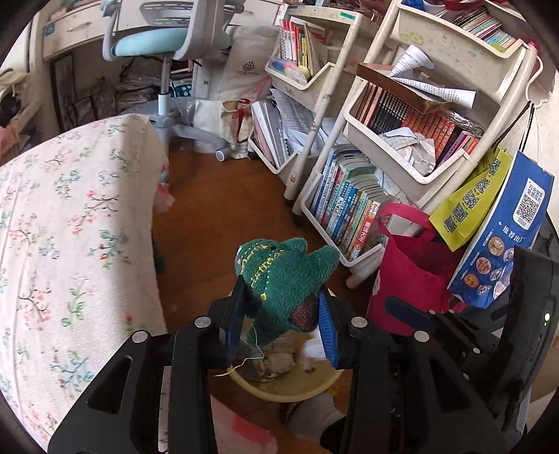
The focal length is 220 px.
Give me the range from the camera to the wooden floor at [217, 209]. In centimetres, please.
70.2

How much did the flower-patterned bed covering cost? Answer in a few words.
Can't tell from the photo

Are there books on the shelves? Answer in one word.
Yes

How distant is the spot at pixel [202, 71] from the wooden floor at [217, 209]? In centimetres, please.
69.7

The spot at pixel [183, 238] and the spot at pixel [280, 288]: which of them is farther from the lens?
spot at pixel [183, 238]

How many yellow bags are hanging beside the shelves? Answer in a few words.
One yellow bag

Relative to the camera, is the spot at pixel [202, 71] nearer than the spot at pixel [402, 235]?
No.

